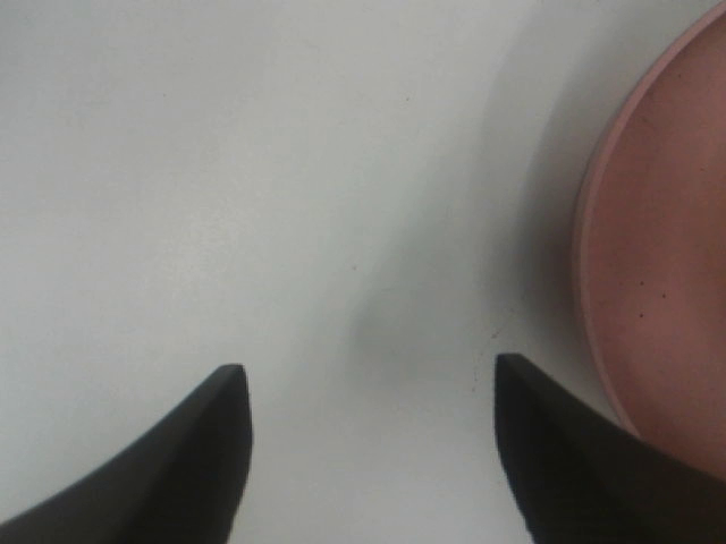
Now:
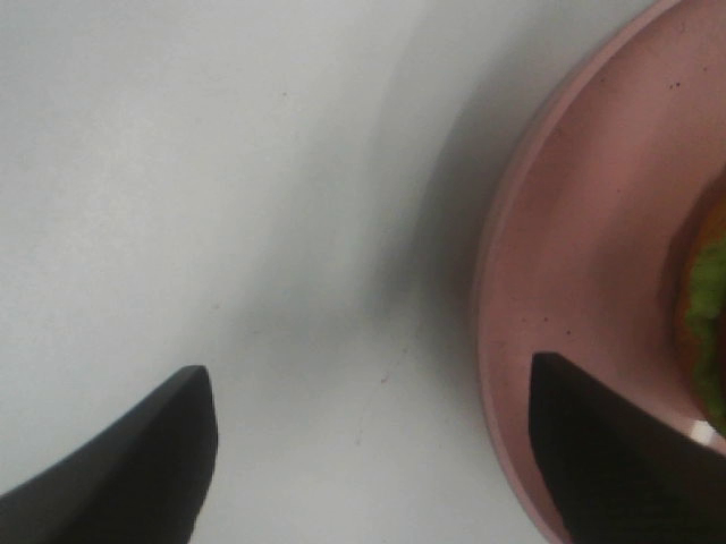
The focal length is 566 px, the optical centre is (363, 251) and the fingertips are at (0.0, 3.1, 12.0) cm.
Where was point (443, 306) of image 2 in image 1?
[546, 272]
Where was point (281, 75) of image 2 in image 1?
[405, 79]
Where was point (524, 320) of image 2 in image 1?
[621, 284]
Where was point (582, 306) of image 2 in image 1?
[675, 272]
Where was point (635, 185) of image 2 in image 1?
[718, 164]
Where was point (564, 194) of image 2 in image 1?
[650, 173]
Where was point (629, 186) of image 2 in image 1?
[711, 166]
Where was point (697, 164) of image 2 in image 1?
out of view
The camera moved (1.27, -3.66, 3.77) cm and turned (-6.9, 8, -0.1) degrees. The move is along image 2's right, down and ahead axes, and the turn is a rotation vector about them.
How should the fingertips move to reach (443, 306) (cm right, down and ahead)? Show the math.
Same point in image 1: (546, 272)
Lens distortion: small
Corrected for the turn = (546, 272) rotated by (6.9, -8, 0.1) degrees = (462, 204)
Parallax in y = 204 - 306 = -102 px
Pixels from centre = 204 - 251 = -47 px
Depth = (focal length × move down - pixels from centre × move ahead) / parallax = (566 × (-3.66) - (-47) × 3.77) / (-102) = (-2071.56 - (-177.19)) / (-102) = -1894.37 / (-102) = 18.6 cm
Right of the camera = (x - centre x) × depth / focal length = (443 - 363) × 18.6 / 566 = 2.6 cm
Down from the camera = (y - centre y) × depth / focal length = (306 - 251) × 18.6 / 566 = 1.8 cm
From the fingertips = (right, down, depth) - fingertips = (2.6, 1.8, 18.6) - (0.0, 3.1, 12.0) = (2.6, -1.3, 6.6) cm
Is that point where the fingertips would close? no
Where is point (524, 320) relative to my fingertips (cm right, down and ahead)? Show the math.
Same point in image 1: (621, 284)
Lens distortion: small
Corrected for the turn = (621, 284) rotated by (6.9, -8, 0.1) degrees = (531, 216)
Parallax in y = 216 - 320 = -104 px
Pixels from centre = 216 - 251 = -35 px
Depth = (focal length × move down - pixels from centre × move ahead) / parallax = (566 × (-3.66) - (-35) × 3.77) / (-104) = (-2071.56 - (-131.95)) / (-104) = -1939.61 / (-104) = 18.7 cm
Right of the camera = (x - centre x) × depth / focal length = (524 - 363) × 18.7 / 566 = 5.3 cm
Down from the camera = (y - centre y) × depth / focal length = (320 - 251) × 18.7 / 566 = 2.3 cm
From the fingertips = (right, down, depth) - fingertips = (5.3, 2.3, 18.7) - (0.0, 3.1, 12.0) = (5.3, -0.8, 6.7) cm
Is that point where the fingertips would close? no
